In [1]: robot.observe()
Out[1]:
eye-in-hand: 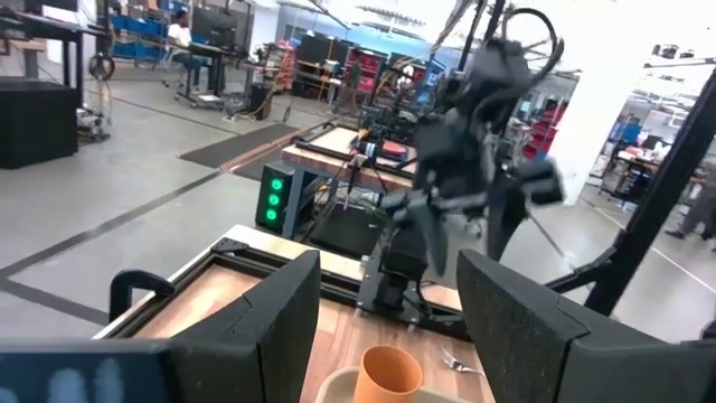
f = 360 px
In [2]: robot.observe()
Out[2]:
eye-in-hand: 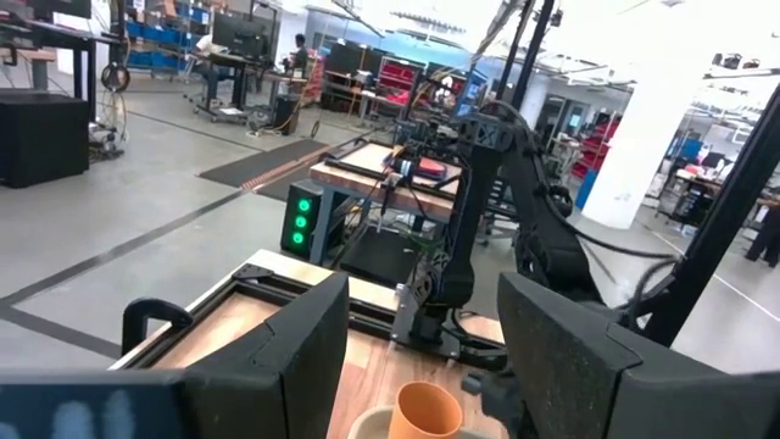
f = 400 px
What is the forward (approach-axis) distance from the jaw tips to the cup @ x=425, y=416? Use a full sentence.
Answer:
Ignoring sideways offset, the cup @ x=425, y=416 is ahead of the fingertips along the gripper's axis by 263 mm.
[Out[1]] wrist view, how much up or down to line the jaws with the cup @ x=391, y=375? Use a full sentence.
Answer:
In tool coordinates, the vertical delta from the gripper's pointing axis to the cup @ x=391, y=375 is 318 mm down.
